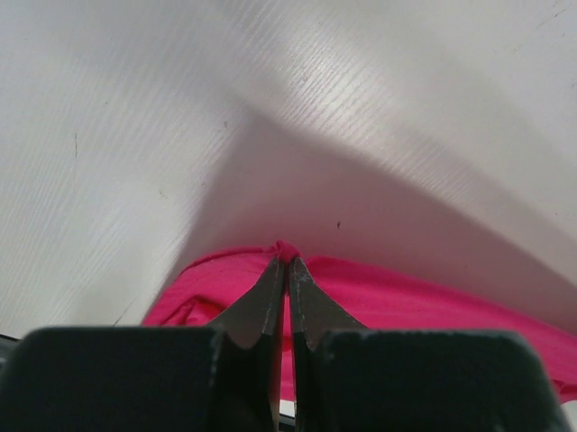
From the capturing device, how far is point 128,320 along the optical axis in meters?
0.317

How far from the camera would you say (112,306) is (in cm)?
30.3

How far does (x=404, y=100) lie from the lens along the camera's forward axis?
21.5cm

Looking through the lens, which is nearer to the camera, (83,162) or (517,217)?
(83,162)

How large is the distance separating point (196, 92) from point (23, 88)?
0.093 metres

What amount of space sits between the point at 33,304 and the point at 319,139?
273mm

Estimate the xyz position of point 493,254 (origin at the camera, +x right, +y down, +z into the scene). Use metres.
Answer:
(0.178, 0.029, 0.308)

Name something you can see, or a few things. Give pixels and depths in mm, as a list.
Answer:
- tabletop [360, 198]: 257 mm

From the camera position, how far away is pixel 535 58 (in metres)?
0.207

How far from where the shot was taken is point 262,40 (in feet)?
0.618

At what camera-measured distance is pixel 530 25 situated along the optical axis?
7.71 inches

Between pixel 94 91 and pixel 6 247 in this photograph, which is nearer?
pixel 94 91

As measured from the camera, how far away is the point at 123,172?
22.8 cm

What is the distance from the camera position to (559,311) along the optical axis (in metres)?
0.374

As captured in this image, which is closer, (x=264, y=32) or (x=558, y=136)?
(x=264, y=32)

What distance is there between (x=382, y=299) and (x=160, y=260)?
0.180 meters

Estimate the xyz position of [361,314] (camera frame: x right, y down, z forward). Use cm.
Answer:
(6.1, 8.0, 30.3)

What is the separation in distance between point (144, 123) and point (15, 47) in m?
0.069
